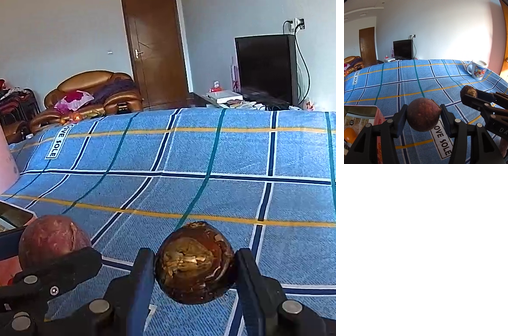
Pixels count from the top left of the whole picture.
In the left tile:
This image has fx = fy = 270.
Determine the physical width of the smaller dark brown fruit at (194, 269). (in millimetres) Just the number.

36

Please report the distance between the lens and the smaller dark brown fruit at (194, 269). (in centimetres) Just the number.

10.5

